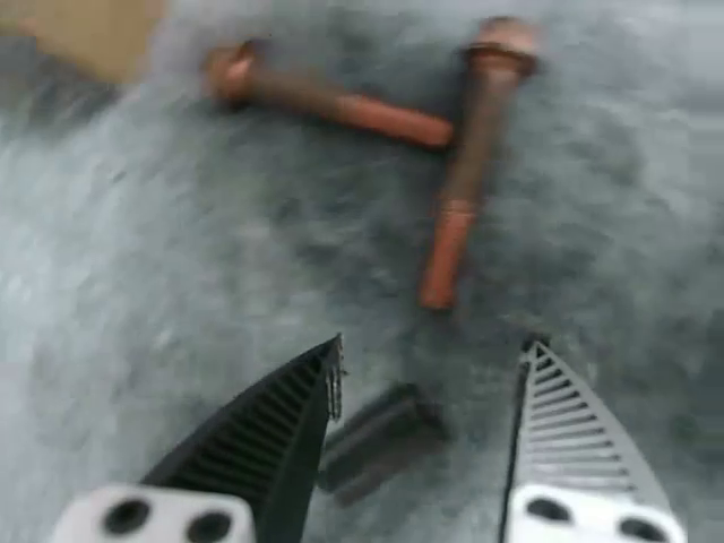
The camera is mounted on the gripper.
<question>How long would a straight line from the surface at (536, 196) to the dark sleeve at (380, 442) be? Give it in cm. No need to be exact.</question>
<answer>Just about 8 cm.</answer>
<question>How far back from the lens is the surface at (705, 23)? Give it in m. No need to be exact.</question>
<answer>About 0.12 m.</answer>
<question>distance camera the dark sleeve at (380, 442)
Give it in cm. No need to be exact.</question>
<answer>I'd estimate 14 cm.</answer>
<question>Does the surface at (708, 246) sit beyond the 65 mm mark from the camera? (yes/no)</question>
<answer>yes</answer>
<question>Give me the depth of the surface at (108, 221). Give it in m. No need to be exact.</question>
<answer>It's about 0.18 m away.</answer>
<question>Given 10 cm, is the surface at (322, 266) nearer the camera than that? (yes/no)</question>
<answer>no</answer>
